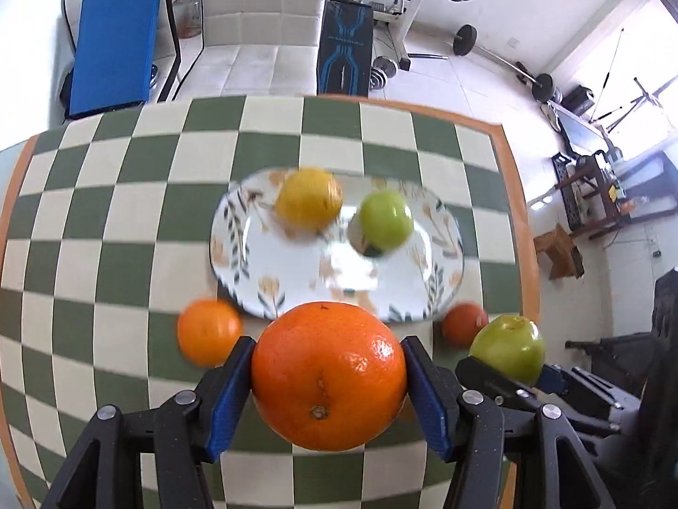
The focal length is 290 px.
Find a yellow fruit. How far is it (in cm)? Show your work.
Location: (309, 197)
Endpoints: (298, 232), (320, 168)
Apparent size = √((320 − 298)² + (232 − 168)²) = 68 px
True size ≈ 6.3 cm
Depth = focal length × true size / apparent size = 290 × 6.3 / 68 = 26.9 cm
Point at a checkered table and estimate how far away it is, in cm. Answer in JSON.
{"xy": [137, 209], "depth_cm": 27.6}
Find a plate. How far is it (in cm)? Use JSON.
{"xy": [277, 270], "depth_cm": 28.2}
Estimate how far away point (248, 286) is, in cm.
26.7
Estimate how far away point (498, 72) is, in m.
1.61
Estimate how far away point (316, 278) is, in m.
0.29
